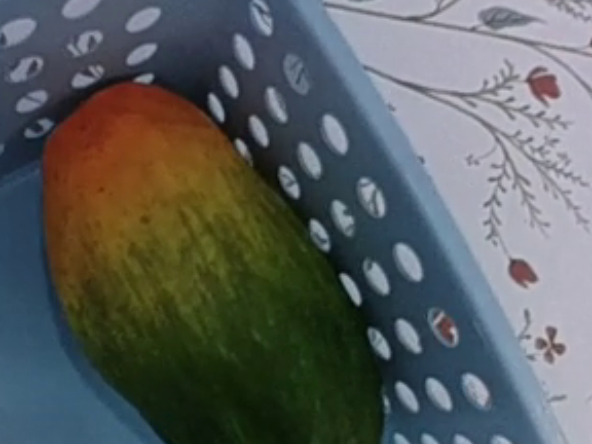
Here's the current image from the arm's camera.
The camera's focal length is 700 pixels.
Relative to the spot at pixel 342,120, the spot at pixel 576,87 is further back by 12.0 centimetres.
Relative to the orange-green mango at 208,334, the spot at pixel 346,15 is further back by 9.6 centimetres.
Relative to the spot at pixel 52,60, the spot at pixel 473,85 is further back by 9.6 centimetres.
